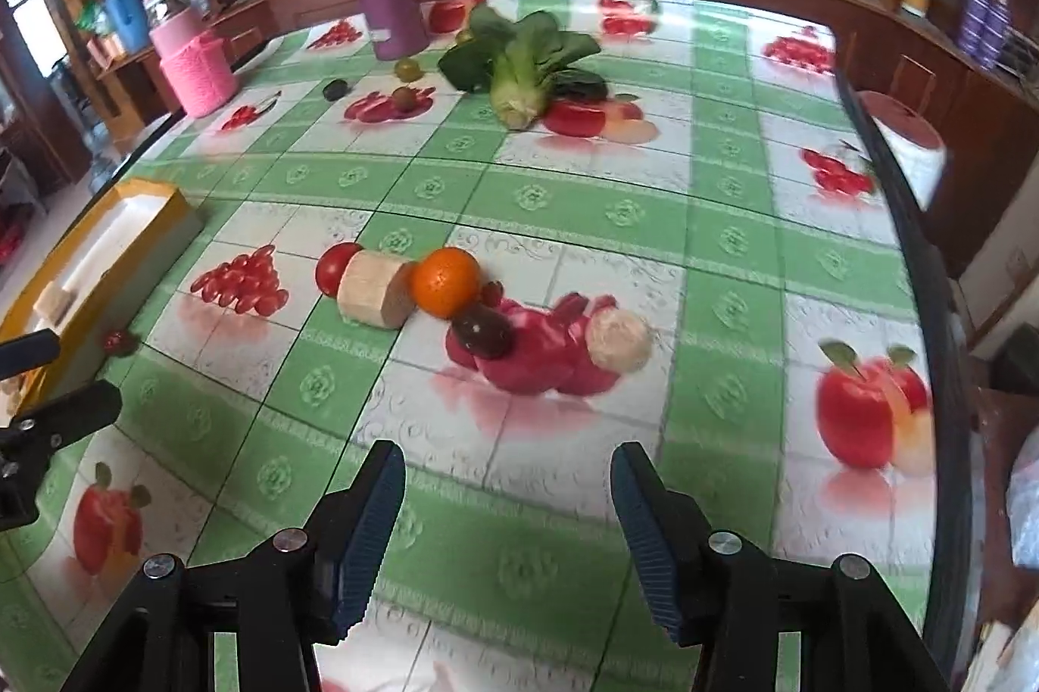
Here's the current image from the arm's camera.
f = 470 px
[request] What does the dark fruit at pixel (482, 328) measure across?
[reply] Something like 1.1 in.
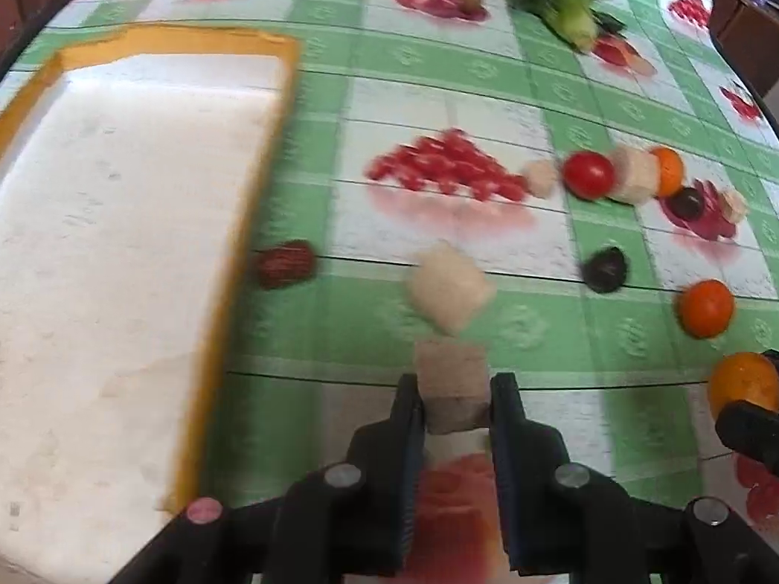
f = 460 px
[request] What does the tan cube at pixel (451, 289) measure across?
[reply] Something like 1.3 in.
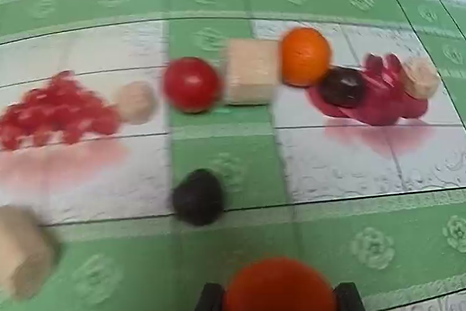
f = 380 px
[request] What does the beige block at pixel (250, 61) measure across?
[reply] Something like 1.1 in.
